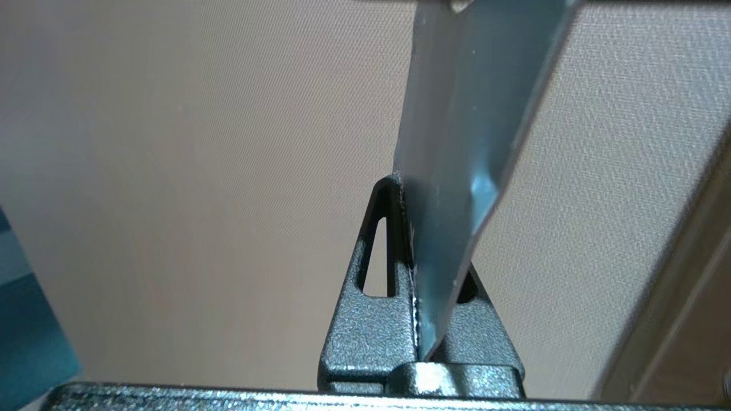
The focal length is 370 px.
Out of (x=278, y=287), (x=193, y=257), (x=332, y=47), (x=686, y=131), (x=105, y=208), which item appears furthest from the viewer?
(x=105, y=208)

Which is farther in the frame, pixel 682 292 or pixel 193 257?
pixel 193 257

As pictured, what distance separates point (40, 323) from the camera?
4.091 ft

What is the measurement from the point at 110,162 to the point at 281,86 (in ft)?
0.79

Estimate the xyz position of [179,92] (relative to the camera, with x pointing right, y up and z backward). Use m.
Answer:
(-0.121, 0.073, -0.236)

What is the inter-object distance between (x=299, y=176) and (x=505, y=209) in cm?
11.0

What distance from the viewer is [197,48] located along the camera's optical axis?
0.21 m

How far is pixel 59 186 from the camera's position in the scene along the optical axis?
437mm

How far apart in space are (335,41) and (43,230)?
62.9 centimetres

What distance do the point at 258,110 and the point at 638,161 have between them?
17.4 cm

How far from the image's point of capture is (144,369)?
52.6 centimetres

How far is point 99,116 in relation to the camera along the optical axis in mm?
311

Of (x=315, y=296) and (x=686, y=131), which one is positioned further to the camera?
(x=315, y=296)

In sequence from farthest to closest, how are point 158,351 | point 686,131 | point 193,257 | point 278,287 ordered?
point 158,351, point 193,257, point 278,287, point 686,131

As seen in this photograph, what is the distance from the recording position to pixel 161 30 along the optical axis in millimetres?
222

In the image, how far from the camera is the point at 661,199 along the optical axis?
0.12 metres

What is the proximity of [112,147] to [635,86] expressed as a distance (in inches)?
14.49

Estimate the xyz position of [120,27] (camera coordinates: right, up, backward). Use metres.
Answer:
(-0.164, 0.119, -0.243)

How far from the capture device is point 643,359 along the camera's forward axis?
0.13m

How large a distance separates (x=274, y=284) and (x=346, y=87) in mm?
152

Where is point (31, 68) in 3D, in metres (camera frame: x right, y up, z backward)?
(-0.319, 0.130, -0.349)

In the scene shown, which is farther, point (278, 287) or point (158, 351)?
point (158, 351)

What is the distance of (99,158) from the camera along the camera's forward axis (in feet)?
1.12
